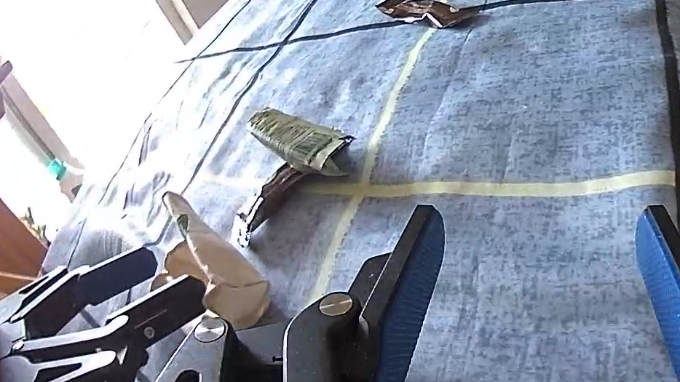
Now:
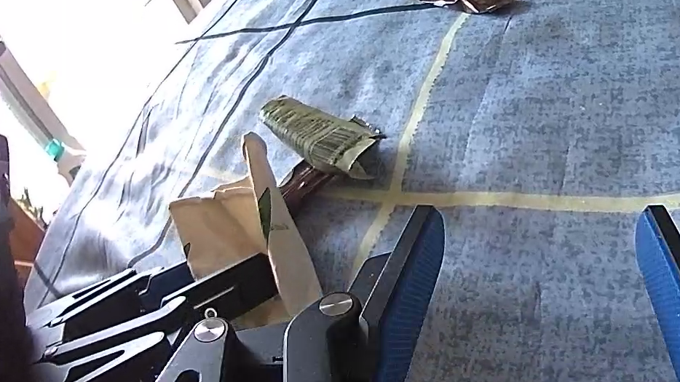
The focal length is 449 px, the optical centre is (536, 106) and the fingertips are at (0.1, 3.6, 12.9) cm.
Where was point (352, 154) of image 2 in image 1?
[323, 154]
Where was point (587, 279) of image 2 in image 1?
[519, 254]
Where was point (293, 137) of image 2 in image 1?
[275, 143]
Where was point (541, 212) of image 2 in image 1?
[484, 198]
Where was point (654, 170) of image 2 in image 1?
[585, 159]
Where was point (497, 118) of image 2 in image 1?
[451, 119]
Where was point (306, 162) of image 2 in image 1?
[287, 164]
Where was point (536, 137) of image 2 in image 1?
[483, 134]
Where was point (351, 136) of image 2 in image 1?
[323, 139]
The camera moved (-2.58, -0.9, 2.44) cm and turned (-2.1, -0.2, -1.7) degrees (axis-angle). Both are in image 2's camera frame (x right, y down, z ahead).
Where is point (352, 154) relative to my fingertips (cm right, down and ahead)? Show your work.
Same point in image 1: (323, 154)
Lens distortion: too large to triangulate
Depth by eye ≈ 19.1 cm
Right of the camera ≈ -8.4 cm
Down from the camera ≈ 2.2 cm
From the fingertips = (right, down, depth) - fingertips = (-8.4, 2.2, 19.1) - (0.1, 3.6, 12.9) = (-8.5, -1.4, 6.2) cm
Between the fingers? no
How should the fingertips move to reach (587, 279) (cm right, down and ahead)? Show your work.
Same point in image 1: (519, 254)
Lens distortion: small
Corrected for the turn = (519, 254) rotated by (2.1, 0.2, 1.7) degrees = (517, 235)
Parallax in x = 517 - 587 = -70 px
Pixels from centre = 517 - 536 = -19 px
Depth = (focal length · move right - pixels from centre · move ahead) / parallax = (449 · (-2.58) - (-19) · 2.44) / (-70) = (-1158.42 - (-46.36)) / (-70) = -1112.06 / (-70) = 15.9 cm
Right of the camera ≈ 1.9 cm
Down from the camera ≈ 6.5 cm
From the fingertips = (right, down, depth) - fingertips = (1.9, 6.5, 15.9) - (0.1, 3.6, 12.9) = (1.8, 2.9, 3.0) cm
Between the fingers? no
